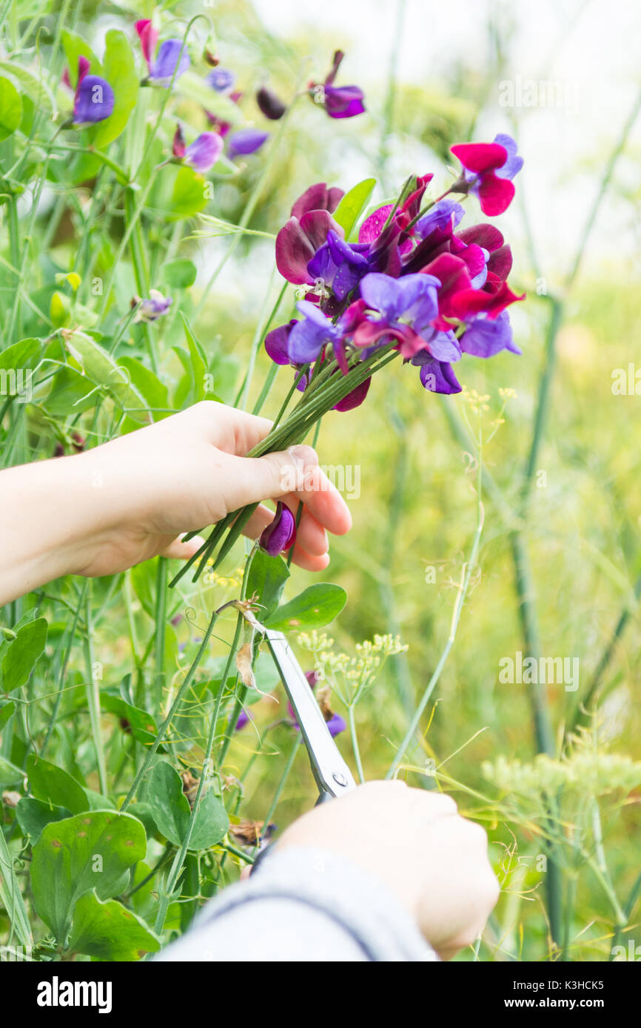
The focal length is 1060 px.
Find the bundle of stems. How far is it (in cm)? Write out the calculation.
Pixel: (289, 436)
Endpoints: (172, 586), (390, 343)
Size in pixels = sqrt((390 - 172)**2 + (586 - 343)**2) = 326 px
Actual size ~ 13.9 cm
Distance = focal length * actual size / size in pixels = 1060 * 13.9 / 326 = 45.2 cm
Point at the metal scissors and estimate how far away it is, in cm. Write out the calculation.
Pixel: (311, 721)
Endpoints: (269, 628), (340, 795)
Size in pixels = sqrt((340 - 269)**2 + (795 - 628)**2) = 181 px
Actual size ~ 8.6 cm
Distance = focal length * actual size / size in pixels = 1060 * 8.6 / 181 = 50.4 cm
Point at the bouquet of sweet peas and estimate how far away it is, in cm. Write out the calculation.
Pixel: (385, 298)
Endpoints: (178, 576), (511, 141)
Size in pixels = sqrt((511 - 178)**2 + (576 - 141)**2) = 548 px
Actual size ~ 22.3 cm
Distance = focal length * actual size / size in pixels = 1060 * 22.3 / 548 = 43.1 cm
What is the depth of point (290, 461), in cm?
48.8
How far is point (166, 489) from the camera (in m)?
0.476
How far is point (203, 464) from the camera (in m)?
0.473
